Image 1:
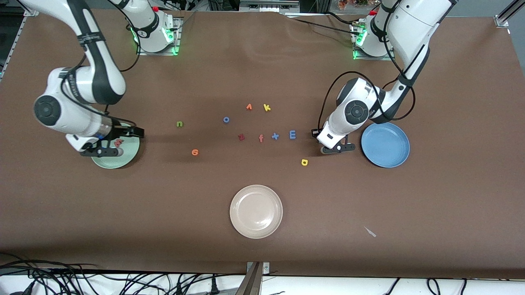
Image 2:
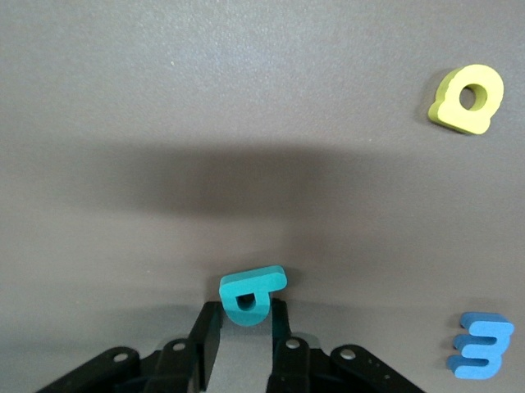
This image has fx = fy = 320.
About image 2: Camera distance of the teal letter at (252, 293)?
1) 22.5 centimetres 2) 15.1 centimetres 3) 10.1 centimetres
2)
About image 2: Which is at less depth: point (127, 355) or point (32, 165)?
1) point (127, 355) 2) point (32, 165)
1)
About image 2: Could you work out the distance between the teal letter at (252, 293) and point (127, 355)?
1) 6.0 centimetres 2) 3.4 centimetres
1)
